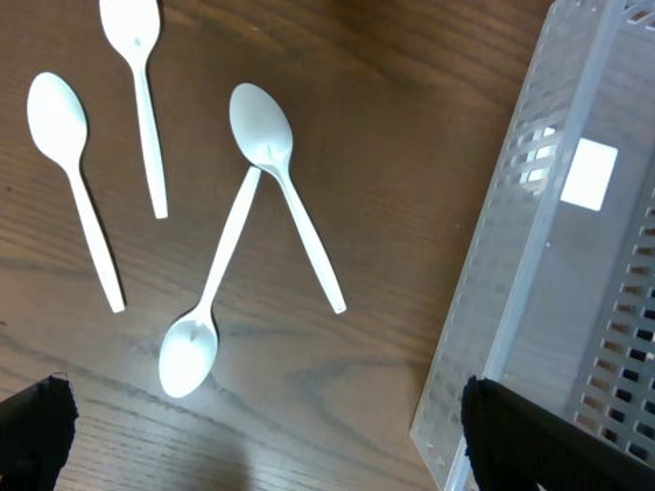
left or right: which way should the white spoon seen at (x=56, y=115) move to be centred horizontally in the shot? right
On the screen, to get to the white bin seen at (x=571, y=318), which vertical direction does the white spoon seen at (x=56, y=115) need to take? down
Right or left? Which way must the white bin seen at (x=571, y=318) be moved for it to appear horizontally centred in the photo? left
